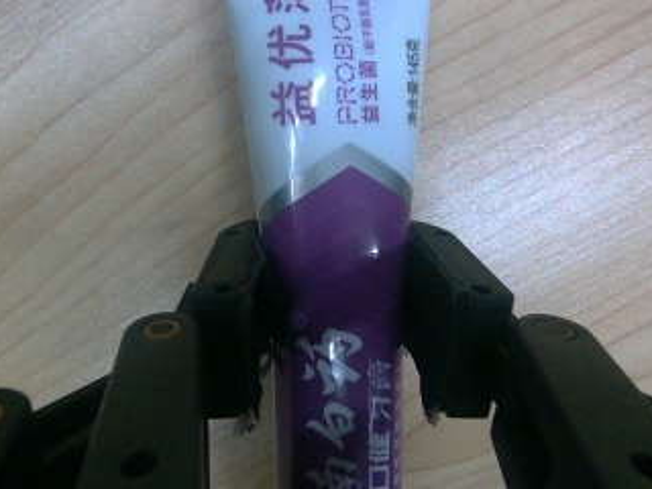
In camera coordinates, the spot at (245, 400) has a depth of 7.3 cm.
The z-distance from the camera to the spot at (23, 198) is 9.7 cm.
The scene depth at the spot at (286, 329) is 7.9 cm.
The camera sees the spot at (11, 241) at a depth of 9.9 cm.
